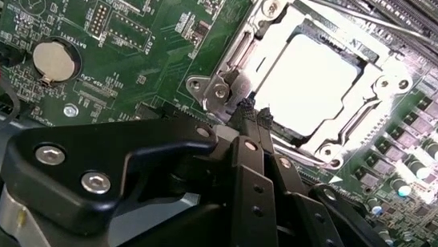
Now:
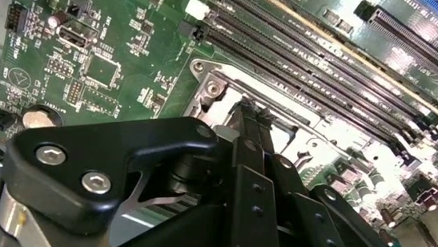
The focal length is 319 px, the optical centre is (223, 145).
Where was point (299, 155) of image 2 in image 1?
[365, 100]
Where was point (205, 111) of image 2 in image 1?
[259, 38]
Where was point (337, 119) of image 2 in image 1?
[411, 52]
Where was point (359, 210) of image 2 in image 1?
[425, 175]
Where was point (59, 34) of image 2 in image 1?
out of view
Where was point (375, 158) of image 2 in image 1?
out of view
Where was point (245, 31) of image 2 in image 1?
out of view
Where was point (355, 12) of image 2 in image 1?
out of view
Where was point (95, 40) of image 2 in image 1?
out of view
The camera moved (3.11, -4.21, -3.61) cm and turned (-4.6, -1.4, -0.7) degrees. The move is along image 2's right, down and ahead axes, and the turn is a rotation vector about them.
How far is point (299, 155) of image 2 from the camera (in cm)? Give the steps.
Match in image 1: (365, 100)
Lens distortion: small
With the camera's turn undone = (365, 100) rotated by (4.6, 1.4, 0.7) degrees = (377, 75)
Disparity in y = 75 - 155 = -80 px
Pixels from centre = 75 - 145 = -70 px
Depth = (focal length · move down - pixels from centre · move ahead) / disparity = (319 · (-4.21) - (-70) · (-3.61)) / (-80) = (-1342.99 - 252.7) / (-80) = -1595.69 / (-80) = 19.9 cm
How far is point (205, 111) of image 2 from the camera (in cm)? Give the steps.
Match in image 1: (259, 38)
Lens distortion: small
With the camera's turn undone = (259, 38) rotated by (4.6, 1.4, 0.7) degrees = (270, 9)
Disparity in y = 9 - 111 = -102 px
Pixels from centre = 9 - 145 = -136 px
Depth = (focal length · move down - pixels from centre · move ahead) / disparity = (319 · (-4.21) - (-136) · (-3.61)) / (-102) = (-1342.99 - 490.96) / (-102) = -1833.95 / (-102) = 18.0 cm
